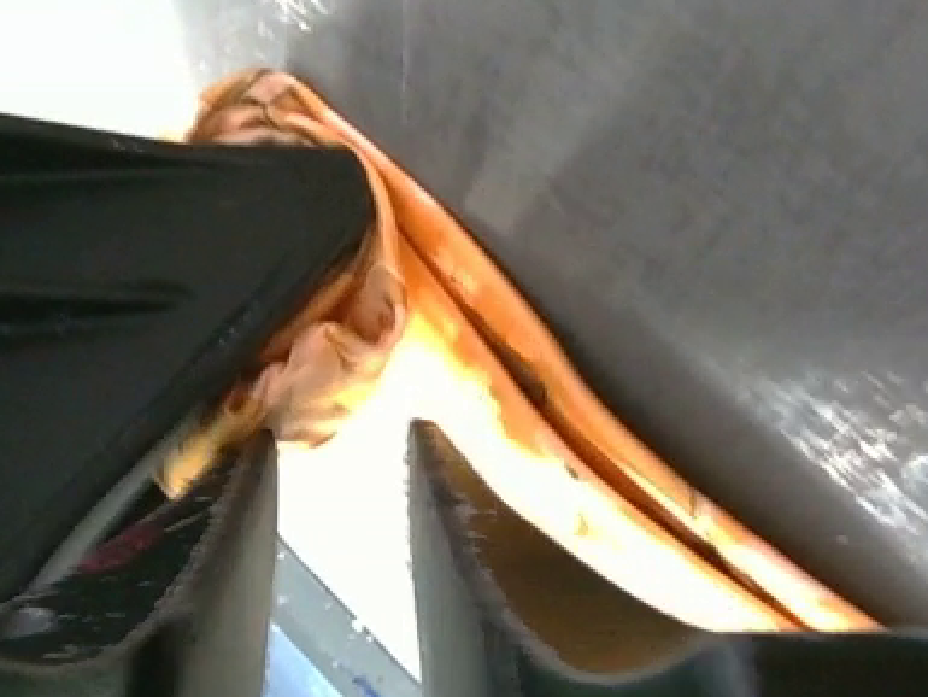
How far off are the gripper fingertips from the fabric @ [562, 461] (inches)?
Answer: 1.4in
